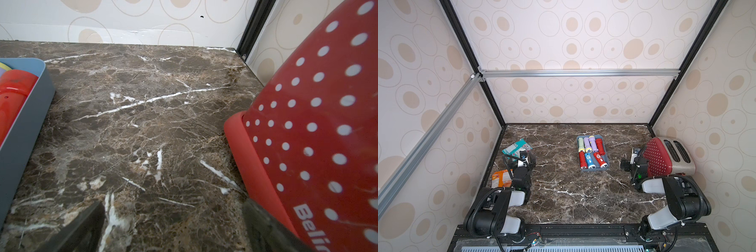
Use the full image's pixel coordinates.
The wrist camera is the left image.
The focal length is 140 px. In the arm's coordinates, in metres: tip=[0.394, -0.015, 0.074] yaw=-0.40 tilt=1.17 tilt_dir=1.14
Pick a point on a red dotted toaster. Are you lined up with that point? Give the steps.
Red dotted toaster: at (312, 132)
Spot straight below the gripper: (168, 224)
Gap right in the picture ≈ 0.098 m
Gap up in the picture ≈ 0.043 m
Picture right, in the arm's axes = (cos(yaw), sin(yaw)) = (cos(-0.40), sin(-0.40)) = (0.921, -0.389)
Picture up, in the arm's axes = (-sin(yaw), cos(yaw)) = (0.389, 0.921)
Move = gap right · picture right + gap up · picture up = 0.098 · (0.921, -0.389) + 0.043 · (0.389, 0.921) = (0.107, 0.001) m
Target = tip + move = (0.394, -0.015) + (0.107, 0.001) = (0.501, -0.014) m
Length of the move = √(0.107² + 0.001²) = 0.107 m
Lined up (within 0.02 m)? 0.107 ≥ 0.02, so no
